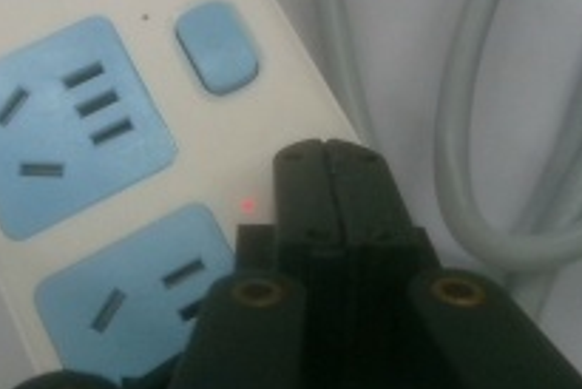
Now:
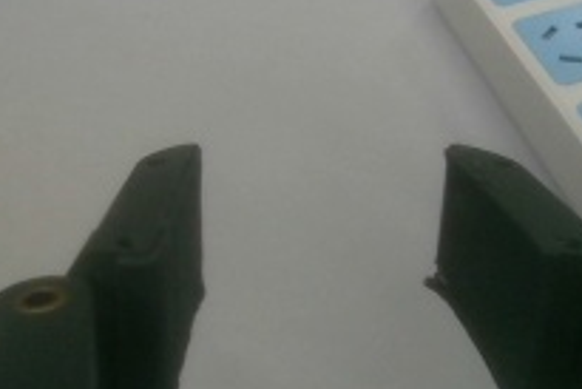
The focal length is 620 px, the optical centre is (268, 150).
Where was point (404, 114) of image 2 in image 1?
out of view
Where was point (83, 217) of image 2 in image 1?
out of view
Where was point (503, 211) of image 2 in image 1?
on the gripper
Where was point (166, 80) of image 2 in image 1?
out of view
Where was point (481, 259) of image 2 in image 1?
on the gripper
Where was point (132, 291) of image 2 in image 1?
on the gripper
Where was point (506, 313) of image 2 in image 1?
on the gripper
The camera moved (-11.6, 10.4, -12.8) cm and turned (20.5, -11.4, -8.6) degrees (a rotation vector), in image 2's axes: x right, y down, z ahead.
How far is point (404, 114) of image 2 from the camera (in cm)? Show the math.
Same point in image 1: out of view, so can't triangulate
Depth: about 24.5 cm
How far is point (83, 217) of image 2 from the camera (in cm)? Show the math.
Same point in image 1: out of view, so can't triangulate
Depth: about 22.9 cm
